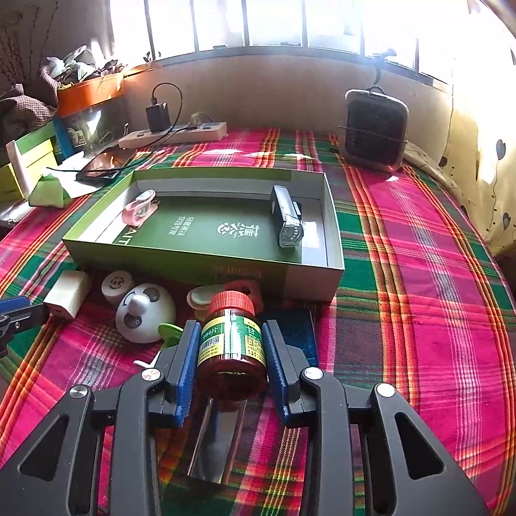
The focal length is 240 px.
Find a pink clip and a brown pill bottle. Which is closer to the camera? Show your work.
Pink clip: at (141, 208), depth: about 25.1 cm
Brown pill bottle: at (232, 349), depth: about 9.6 cm
Compare the depths: 9.6 < 25.1
Answer: brown pill bottle
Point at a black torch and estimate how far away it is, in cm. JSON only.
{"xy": [285, 216], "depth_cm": 19.7}
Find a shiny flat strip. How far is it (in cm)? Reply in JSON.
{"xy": [218, 441], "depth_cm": 11.0}
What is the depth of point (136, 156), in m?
0.449
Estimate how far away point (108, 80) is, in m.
0.464
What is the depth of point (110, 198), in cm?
25.4
